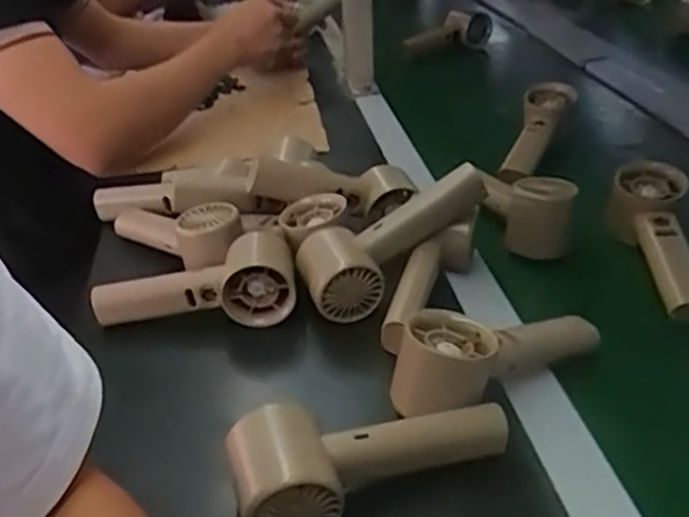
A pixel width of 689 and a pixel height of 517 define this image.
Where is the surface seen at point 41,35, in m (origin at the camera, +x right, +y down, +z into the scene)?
(-0.331, -0.244, 0.769)

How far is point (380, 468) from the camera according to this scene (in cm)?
40.9

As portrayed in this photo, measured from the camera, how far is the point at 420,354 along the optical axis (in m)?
0.432

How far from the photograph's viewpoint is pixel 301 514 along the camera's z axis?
379mm

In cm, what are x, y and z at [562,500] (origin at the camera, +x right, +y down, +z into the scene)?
(12.0, 13.3, 40.1)

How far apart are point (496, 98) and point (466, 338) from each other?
0.563 meters

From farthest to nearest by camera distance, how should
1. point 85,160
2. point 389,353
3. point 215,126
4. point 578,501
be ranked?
point 215,126 > point 85,160 > point 389,353 > point 578,501

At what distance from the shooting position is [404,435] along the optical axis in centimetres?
41.2

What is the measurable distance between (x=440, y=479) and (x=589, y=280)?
32.7cm

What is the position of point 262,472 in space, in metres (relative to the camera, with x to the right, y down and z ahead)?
(-0.044, 0.114, 0.382)

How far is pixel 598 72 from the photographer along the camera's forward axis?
1099 mm

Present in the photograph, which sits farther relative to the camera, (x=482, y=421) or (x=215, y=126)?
(x=215, y=126)

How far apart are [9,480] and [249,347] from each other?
288 millimetres

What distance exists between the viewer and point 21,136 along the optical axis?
2.572ft

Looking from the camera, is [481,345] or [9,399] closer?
[9,399]

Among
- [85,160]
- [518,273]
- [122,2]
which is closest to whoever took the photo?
[518,273]

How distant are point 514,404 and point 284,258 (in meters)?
0.213

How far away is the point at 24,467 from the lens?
281 mm

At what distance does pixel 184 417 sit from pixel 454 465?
1.936 feet

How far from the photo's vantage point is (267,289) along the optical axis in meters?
0.555

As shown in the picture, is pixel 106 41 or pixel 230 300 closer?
pixel 230 300

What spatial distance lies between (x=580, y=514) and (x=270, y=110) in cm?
67.7

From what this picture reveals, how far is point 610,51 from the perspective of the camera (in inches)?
45.55
